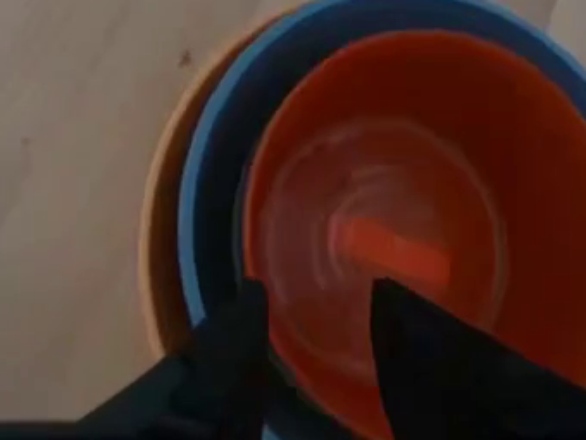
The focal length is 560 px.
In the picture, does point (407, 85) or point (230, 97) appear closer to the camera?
point (230, 97)

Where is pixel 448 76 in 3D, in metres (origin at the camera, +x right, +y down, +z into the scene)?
(0.048, -0.044, 0.171)

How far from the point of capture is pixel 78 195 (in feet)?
0.654

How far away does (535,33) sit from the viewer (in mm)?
171

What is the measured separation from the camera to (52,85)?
0.203 m

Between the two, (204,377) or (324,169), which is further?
(324,169)

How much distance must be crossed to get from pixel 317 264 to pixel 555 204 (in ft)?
0.257

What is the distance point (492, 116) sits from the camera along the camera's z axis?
17.8 centimetres

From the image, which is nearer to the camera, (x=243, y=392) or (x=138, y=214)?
(x=243, y=392)

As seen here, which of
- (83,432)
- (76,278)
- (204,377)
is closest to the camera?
(83,432)

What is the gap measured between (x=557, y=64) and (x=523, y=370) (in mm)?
133

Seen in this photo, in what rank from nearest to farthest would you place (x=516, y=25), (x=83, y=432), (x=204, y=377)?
(x=83, y=432)
(x=204, y=377)
(x=516, y=25)

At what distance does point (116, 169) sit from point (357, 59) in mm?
100

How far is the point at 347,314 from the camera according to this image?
18.5 cm

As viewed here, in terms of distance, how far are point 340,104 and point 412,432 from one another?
0.112m

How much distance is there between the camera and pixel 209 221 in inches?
5.56

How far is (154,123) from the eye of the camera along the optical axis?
21.2cm

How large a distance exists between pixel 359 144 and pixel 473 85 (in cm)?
4.0

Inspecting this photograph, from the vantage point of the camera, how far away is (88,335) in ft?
0.631

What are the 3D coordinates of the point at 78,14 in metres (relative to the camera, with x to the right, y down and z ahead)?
(-0.083, -0.080, 0.211)

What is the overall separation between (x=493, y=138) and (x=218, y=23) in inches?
4.69

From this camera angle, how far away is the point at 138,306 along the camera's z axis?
0.199 m

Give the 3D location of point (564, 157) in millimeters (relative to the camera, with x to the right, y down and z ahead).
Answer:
(84, -19, 175)
